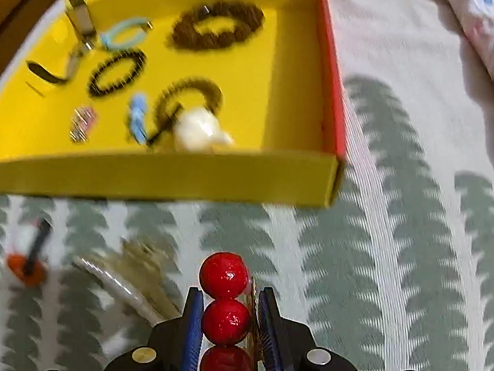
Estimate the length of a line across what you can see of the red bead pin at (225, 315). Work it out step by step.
Physical size ≈ 1.7 cm
Edge pixels: (224, 345), (227, 298)
Apparent size = √((227 − 224)² + (345 − 298)²) = 47 px
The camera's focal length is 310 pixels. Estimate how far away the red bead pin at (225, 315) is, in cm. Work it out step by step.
Depth = focal length × physical size ÷ apparent size = 310 × 1.7 ÷ 47 = 11.2 cm
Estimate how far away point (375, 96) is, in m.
0.226
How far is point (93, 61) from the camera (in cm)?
31.3
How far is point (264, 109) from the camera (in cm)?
23.1
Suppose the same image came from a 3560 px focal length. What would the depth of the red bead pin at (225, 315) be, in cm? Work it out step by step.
Depth = focal length × physical size ÷ apparent size = 3560 × 1.7 ÷ 47 = 128.8 cm
